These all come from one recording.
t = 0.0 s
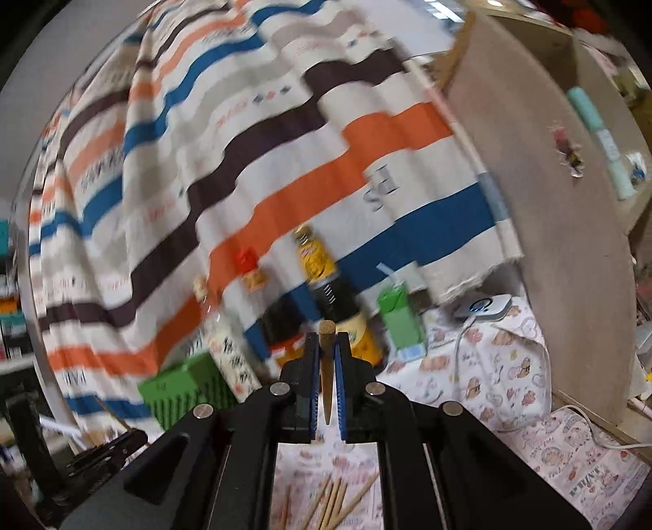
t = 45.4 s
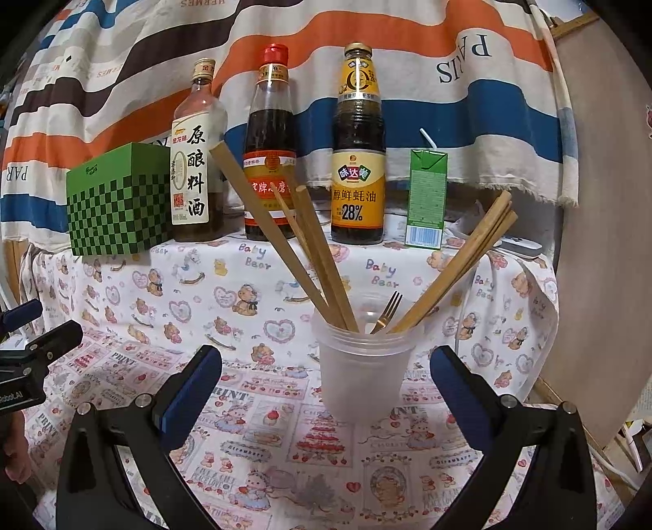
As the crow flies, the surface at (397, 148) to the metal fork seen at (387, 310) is 20.4 cm.
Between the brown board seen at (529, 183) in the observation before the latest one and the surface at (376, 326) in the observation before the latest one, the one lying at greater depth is the surface at (376, 326) in the observation before the latest one.
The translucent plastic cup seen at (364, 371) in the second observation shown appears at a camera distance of 17.9 cm.
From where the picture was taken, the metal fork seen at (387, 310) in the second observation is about 24.5 cm away.
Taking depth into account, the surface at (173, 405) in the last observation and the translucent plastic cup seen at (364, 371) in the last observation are 14.5 cm apart.
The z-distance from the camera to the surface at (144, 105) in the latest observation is 24.8 cm.
